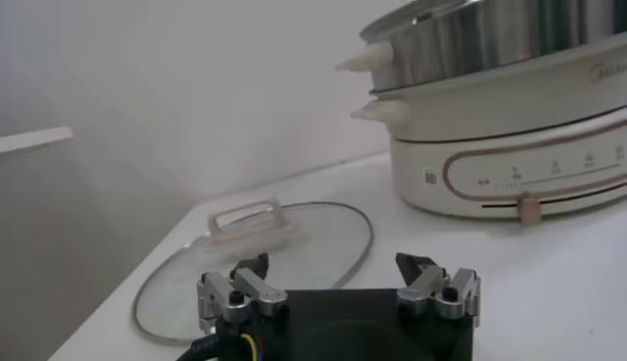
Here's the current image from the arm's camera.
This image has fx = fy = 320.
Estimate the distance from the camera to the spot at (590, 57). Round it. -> 25 cm
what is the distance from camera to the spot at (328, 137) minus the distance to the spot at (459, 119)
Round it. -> 42 cm
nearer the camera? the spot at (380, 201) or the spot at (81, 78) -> the spot at (380, 201)
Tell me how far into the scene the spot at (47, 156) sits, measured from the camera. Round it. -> 71 cm
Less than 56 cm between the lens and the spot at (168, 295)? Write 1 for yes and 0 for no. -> 1
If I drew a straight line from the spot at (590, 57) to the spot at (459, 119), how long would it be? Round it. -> 10 cm
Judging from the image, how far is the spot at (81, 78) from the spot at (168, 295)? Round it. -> 57 cm
